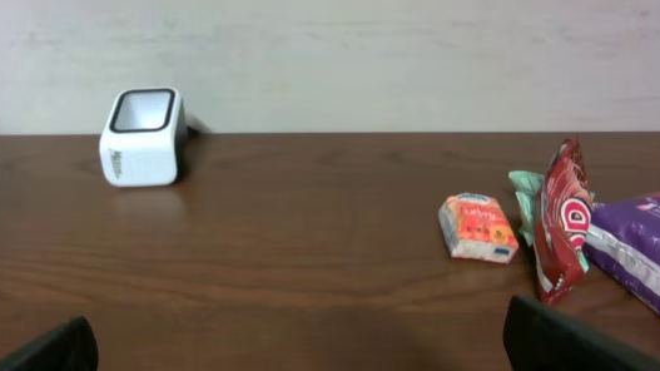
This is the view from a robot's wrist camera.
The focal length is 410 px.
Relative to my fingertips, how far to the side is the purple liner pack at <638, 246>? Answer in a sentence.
Taken left-right from the claw, the purple liner pack at <638, 246> is located 26 centimetres right.

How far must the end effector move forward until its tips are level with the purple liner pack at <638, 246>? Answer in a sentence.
Ignoring sideways offset, the purple liner pack at <638, 246> is ahead of the fingertips along the tool axis by 19 centimetres.

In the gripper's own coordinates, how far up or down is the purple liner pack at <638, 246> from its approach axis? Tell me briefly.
Move the gripper 9 centimetres down.

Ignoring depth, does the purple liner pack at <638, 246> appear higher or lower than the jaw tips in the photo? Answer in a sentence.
The purple liner pack at <638, 246> is higher in the photo.

